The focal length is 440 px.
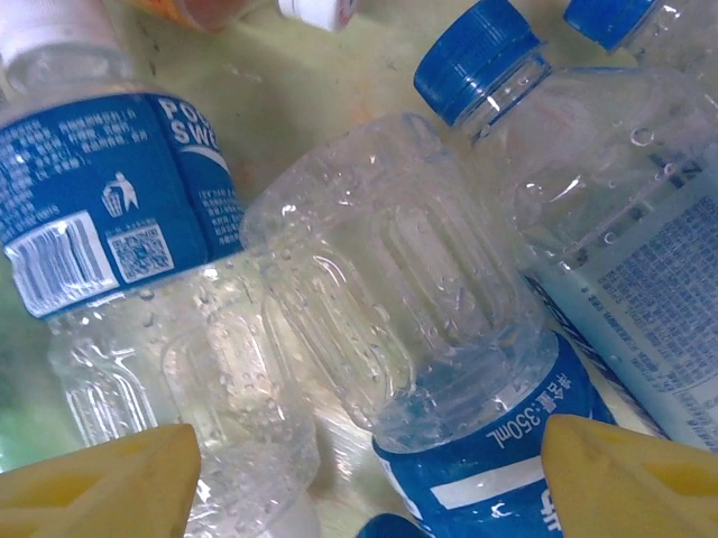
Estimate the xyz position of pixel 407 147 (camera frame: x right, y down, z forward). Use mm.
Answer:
(11, -29, 104)

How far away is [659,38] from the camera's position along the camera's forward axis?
0.113 meters

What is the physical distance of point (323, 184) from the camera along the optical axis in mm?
101

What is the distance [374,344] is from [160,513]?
0.175ft

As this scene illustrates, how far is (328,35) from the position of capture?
0.151m

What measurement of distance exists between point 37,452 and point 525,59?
23.6 cm

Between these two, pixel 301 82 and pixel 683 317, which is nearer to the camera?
pixel 683 317

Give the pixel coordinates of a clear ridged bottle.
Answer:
(415, 314)

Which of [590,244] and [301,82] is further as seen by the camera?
[301,82]

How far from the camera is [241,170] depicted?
0.160m

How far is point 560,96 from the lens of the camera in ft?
0.344

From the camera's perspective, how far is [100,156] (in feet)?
0.342

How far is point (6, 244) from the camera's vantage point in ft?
0.348

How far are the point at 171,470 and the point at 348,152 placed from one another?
0.076m

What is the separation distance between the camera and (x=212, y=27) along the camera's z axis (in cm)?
13.3

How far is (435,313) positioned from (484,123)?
0.051 meters

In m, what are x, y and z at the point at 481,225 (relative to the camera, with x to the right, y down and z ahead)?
(0.029, -0.011, 0.107)

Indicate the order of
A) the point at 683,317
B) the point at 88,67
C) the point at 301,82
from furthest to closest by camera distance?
the point at 301,82 > the point at 88,67 > the point at 683,317
